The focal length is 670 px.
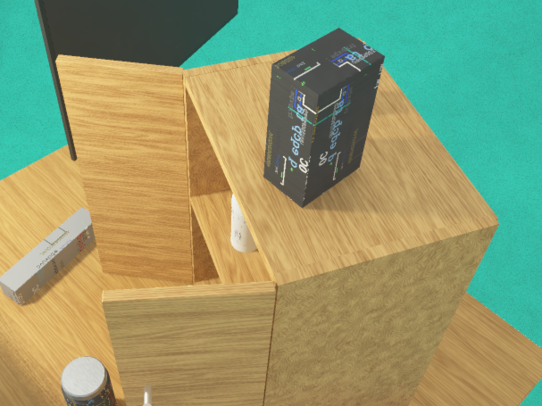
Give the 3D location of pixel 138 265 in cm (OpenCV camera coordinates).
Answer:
(-23.6, 11.1, 119.2)

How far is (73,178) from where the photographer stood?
137.2 cm

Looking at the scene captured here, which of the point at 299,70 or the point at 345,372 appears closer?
the point at 299,70

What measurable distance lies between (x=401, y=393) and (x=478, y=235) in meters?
0.386

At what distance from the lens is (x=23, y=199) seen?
132.7 centimetres

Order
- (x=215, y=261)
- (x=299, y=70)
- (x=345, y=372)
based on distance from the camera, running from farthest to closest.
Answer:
(x=215, y=261), (x=345, y=372), (x=299, y=70)

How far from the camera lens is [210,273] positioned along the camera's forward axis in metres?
1.201

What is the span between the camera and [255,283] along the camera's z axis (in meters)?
0.654

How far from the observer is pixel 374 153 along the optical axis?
30.86 inches

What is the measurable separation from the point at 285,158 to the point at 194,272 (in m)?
0.536

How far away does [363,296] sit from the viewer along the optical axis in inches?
28.96

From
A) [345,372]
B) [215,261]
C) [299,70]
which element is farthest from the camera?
[215,261]

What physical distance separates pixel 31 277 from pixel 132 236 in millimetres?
197

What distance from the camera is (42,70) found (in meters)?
2.728

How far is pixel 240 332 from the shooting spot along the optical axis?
27.55 inches

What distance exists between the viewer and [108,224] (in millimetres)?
1110

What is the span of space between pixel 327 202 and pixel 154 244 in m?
0.493

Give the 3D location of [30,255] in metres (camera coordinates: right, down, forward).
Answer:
(-0.425, 0.093, 1.182)

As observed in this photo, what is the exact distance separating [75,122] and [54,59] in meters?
0.162

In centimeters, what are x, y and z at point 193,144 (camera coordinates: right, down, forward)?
(-11.0, -8.3, 94.7)

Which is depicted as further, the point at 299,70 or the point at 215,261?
the point at 215,261

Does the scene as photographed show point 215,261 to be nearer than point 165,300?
No

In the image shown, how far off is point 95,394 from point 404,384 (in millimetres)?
444
